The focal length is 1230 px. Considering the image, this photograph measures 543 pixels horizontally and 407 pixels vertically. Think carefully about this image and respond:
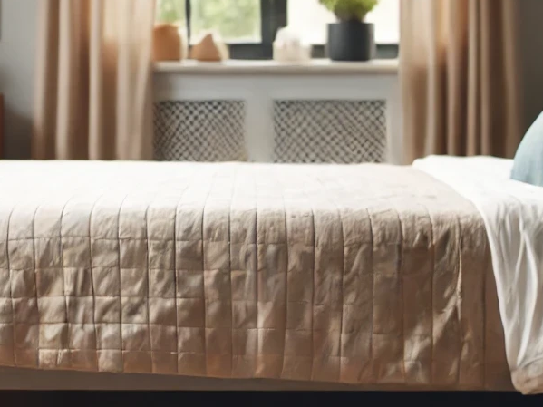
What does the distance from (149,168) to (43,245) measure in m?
0.96

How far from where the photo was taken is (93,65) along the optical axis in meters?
4.91

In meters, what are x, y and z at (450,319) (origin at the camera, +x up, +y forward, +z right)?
(-0.25, 2.65, 0.39)

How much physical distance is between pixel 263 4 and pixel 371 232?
270 cm

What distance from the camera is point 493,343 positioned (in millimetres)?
2658

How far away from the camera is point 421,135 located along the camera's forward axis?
4969 millimetres

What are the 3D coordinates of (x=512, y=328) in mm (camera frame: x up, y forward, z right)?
(-268, 2638, 517)

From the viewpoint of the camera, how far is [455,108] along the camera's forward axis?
491 cm

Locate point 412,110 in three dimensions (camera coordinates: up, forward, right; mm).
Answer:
(371, 4938, 560)

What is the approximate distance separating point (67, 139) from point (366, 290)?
8.38ft

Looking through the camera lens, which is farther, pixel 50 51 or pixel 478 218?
pixel 50 51

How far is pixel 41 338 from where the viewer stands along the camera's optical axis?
2.67 metres

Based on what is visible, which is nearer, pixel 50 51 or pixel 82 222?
pixel 82 222

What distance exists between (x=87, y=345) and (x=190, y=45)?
267 cm

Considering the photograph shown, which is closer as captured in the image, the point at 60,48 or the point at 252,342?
the point at 252,342

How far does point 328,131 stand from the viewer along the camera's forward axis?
5037mm

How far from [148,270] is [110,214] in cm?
15

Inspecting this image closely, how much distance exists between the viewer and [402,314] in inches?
105

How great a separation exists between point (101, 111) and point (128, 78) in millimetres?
172

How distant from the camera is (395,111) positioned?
502cm

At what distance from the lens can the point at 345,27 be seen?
5.01 metres
